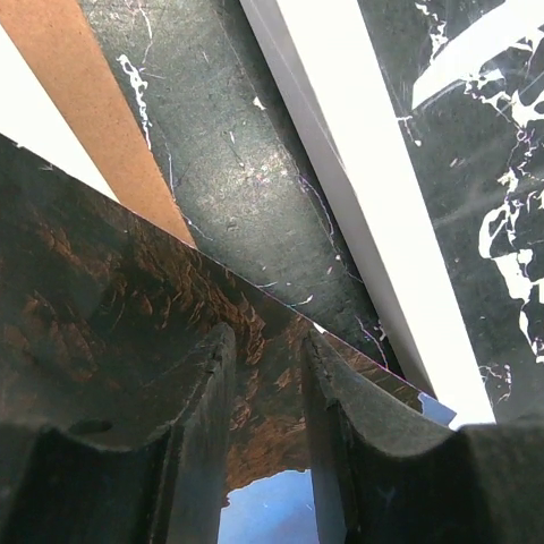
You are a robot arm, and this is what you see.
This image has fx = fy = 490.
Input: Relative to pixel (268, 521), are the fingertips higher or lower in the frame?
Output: Higher
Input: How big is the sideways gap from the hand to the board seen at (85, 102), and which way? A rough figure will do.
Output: 0.05 meters to the left
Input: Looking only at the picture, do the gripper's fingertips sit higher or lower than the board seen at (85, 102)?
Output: Lower
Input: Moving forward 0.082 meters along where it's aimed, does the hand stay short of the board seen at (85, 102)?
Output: No
